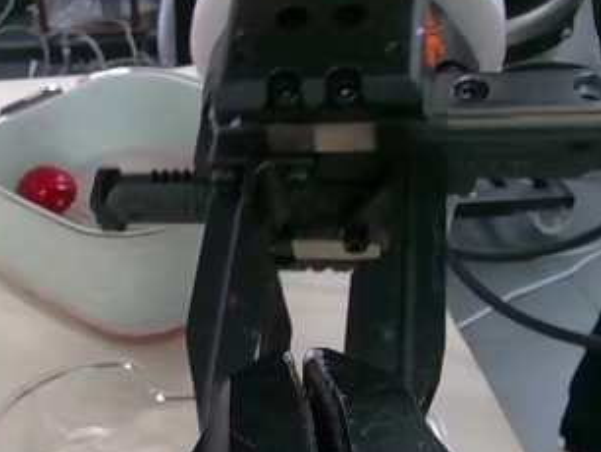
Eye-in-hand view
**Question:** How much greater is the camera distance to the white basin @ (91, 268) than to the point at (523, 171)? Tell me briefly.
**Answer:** 0.195 meters.

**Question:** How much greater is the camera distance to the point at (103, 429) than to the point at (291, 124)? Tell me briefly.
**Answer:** 0.181 meters.

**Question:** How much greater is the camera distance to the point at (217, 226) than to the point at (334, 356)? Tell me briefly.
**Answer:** 0.062 meters.

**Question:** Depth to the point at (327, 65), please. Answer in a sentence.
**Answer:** It's 0.141 meters away.

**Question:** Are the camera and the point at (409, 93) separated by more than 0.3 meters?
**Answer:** no

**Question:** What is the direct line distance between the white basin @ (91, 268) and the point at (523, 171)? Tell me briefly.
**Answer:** Close to 0.239 meters.

